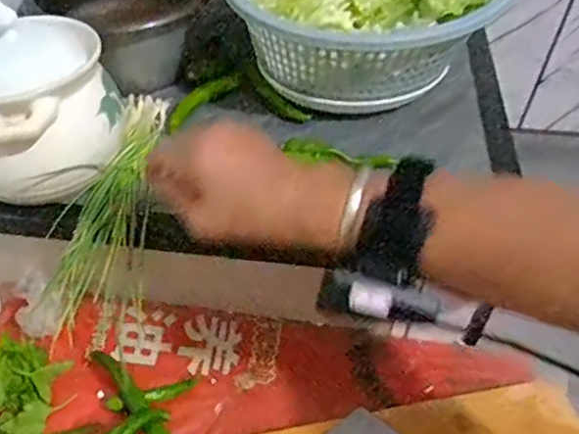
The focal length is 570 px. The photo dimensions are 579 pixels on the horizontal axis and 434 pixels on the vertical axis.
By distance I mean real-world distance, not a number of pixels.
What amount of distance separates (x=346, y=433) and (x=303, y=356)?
0.096 m

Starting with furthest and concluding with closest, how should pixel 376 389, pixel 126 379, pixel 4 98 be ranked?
pixel 376 389 > pixel 126 379 > pixel 4 98

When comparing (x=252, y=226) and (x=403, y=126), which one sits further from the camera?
(x=403, y=126)

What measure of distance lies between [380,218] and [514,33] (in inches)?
64.68

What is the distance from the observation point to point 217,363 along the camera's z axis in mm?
562

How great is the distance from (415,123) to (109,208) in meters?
0.348

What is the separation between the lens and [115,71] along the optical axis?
0.664 metres

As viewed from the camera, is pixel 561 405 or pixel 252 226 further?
pixel 561 405

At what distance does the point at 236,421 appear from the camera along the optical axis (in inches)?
20.41

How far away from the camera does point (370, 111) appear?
2.080ft

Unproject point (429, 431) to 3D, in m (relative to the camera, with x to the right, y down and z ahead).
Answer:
(0.114, 0.183, 0.503)

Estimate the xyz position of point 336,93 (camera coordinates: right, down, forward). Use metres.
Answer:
(0.040, -0.120, 0.616)

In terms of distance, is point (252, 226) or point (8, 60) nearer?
point (252, 226)

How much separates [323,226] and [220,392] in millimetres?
249

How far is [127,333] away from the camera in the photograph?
0.576m

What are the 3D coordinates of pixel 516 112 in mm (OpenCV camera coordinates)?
(645, -296, 1949)

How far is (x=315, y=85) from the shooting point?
61.5cm

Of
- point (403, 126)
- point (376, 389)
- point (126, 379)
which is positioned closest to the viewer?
point (126, 379)

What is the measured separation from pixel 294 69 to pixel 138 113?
0.176m

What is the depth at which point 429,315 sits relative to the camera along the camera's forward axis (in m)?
0.388

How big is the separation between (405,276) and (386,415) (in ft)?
0.624

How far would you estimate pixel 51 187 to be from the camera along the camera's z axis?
516mm

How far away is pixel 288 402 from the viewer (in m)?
0.537
